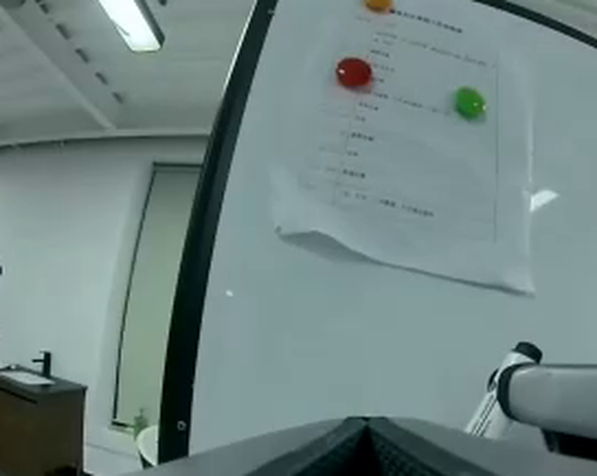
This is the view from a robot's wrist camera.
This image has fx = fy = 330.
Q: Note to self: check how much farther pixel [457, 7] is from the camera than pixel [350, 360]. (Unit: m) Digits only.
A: 0.102
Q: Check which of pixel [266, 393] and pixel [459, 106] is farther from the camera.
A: pixel [459, 106]
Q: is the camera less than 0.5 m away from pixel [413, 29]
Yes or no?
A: Yes
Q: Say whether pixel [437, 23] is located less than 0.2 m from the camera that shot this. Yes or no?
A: No
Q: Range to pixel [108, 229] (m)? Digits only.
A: 2.523
